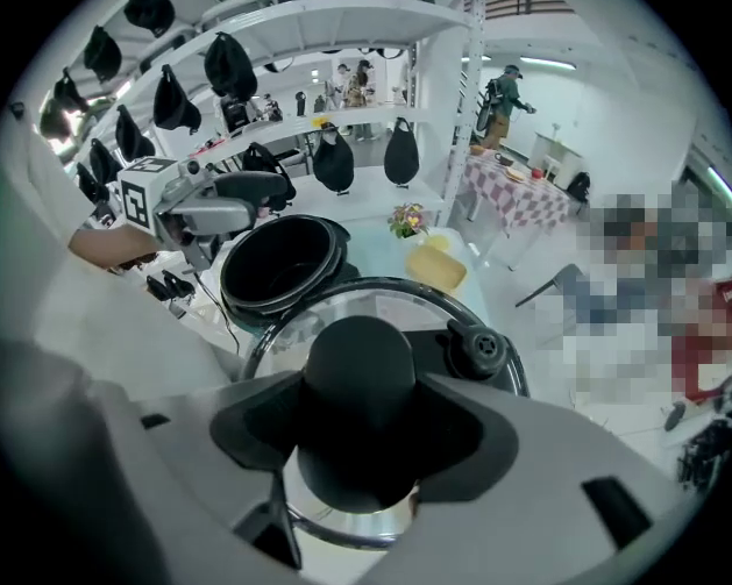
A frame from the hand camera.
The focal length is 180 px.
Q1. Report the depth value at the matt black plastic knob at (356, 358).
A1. 9.9cm.

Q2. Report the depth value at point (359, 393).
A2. 9.2cm.

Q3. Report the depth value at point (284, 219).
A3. 33.9cm.

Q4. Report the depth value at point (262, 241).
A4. 34.7cm.

